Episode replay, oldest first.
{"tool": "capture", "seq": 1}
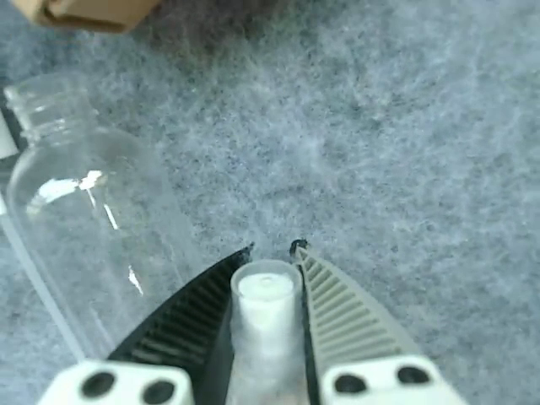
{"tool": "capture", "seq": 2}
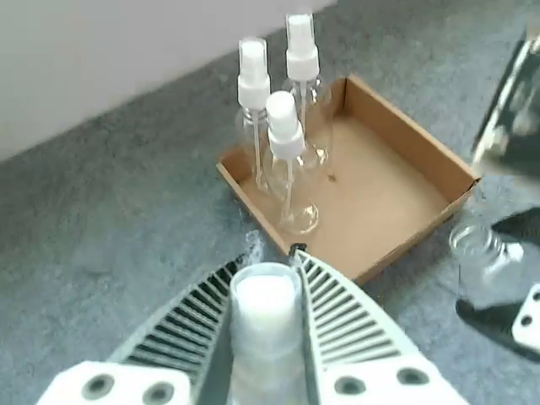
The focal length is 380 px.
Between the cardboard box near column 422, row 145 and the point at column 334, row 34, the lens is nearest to the cardboard box near column 422, row 145.
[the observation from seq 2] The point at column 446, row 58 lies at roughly forty-one centimetres from the camera.
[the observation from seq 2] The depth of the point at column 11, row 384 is thirty-two centimetres.
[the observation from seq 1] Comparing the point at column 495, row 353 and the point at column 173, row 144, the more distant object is the point at column 495, row 353.
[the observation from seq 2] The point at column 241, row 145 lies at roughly thirty-five centimetres from the camera.
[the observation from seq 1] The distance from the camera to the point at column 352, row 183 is thirteen centimetres.
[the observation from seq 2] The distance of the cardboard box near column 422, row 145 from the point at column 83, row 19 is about thirty-five centimetres.
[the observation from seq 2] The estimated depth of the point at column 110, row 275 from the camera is thirty-five centimetres.
